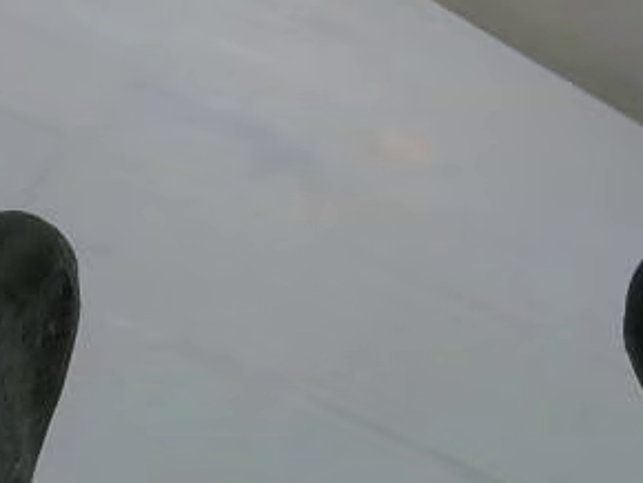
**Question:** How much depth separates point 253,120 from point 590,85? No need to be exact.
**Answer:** 485 mm

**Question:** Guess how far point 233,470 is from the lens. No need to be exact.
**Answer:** 258 mm

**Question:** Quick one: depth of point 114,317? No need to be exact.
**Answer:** 303 mm

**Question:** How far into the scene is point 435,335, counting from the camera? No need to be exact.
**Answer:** 363 mm

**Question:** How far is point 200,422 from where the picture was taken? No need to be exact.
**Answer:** 271 mm

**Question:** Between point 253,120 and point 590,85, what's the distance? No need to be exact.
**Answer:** 598 mm

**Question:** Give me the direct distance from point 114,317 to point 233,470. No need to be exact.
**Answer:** 74 mm

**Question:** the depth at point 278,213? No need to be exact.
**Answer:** 412 mm

